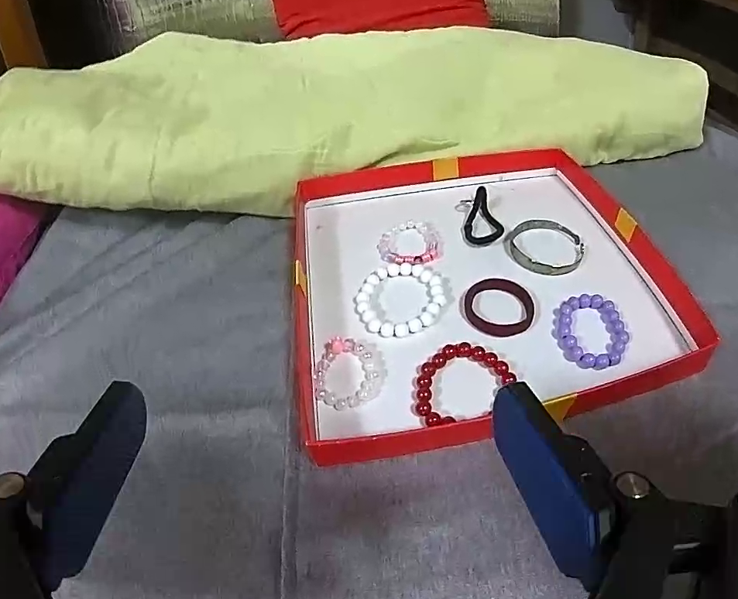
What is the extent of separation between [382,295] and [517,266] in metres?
0.11

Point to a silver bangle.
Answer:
(547, 248)

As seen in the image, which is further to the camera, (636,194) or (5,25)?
(5,25)

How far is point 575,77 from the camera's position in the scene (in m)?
0.45

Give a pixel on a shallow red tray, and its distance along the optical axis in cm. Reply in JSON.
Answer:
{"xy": [638, 242], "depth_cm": 33.2}

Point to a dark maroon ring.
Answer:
(500, 308)

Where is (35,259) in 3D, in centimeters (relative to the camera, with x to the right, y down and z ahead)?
(-35.5, -3.6, 41.8)

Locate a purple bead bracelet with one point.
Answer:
[592, 331]

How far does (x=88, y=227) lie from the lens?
44.3 cm

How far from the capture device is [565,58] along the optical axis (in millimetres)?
467

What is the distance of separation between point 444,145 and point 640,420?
0.30 meters

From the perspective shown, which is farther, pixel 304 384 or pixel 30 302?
pixel 30 302

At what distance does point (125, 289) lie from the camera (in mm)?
382

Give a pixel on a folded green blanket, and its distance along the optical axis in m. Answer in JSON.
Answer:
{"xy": [317, 122], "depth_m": 0.408}

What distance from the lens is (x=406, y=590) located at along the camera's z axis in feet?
0.66

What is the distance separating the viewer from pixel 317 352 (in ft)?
1.04

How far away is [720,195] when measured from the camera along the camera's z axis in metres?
0.41

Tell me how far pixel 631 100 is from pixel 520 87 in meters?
0.13

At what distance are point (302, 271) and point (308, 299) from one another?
2.2 centimetres

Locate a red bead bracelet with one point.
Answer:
(452, 385)

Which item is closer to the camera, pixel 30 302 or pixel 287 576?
pixel 287 576

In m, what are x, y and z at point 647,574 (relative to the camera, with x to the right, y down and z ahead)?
(0.044, 0.043, 0.055)

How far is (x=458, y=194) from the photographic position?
43.2cm
